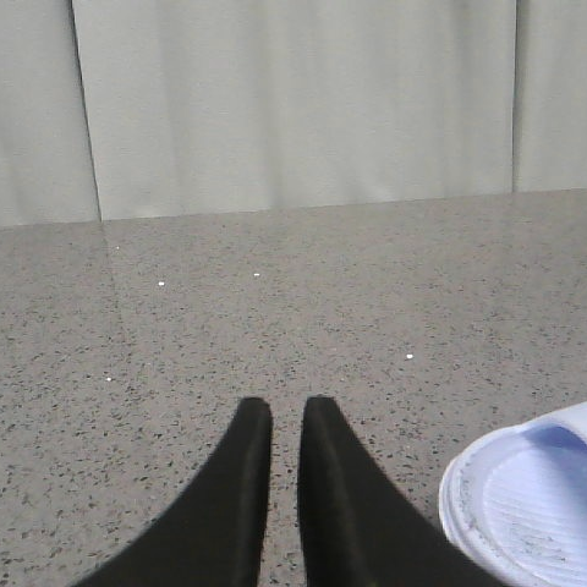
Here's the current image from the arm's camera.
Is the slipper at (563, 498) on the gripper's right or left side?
Easy: right.

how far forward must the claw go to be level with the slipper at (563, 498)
It's 6.8 cm.

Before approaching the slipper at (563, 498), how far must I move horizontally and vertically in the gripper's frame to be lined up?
Shift 9.5 cm to the right and 7.4 cm down.

